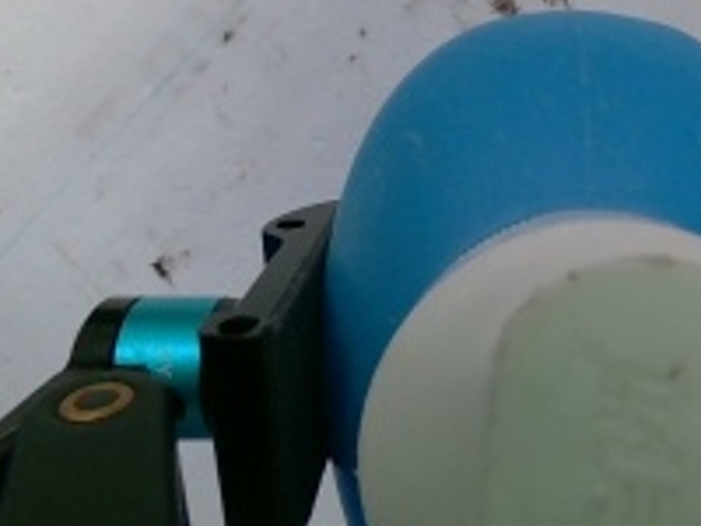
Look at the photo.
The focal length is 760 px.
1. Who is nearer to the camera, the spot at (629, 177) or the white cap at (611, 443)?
The white cap at (611, 443), by the look of it.
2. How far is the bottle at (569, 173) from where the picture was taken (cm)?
About 7.7 cm.
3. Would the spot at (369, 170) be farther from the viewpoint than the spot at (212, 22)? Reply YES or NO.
NO
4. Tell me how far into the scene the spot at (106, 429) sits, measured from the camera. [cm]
7.2 cm, roughly.
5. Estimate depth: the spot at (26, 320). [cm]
Looks like 27.0 cm.
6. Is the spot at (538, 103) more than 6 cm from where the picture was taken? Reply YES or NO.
YES
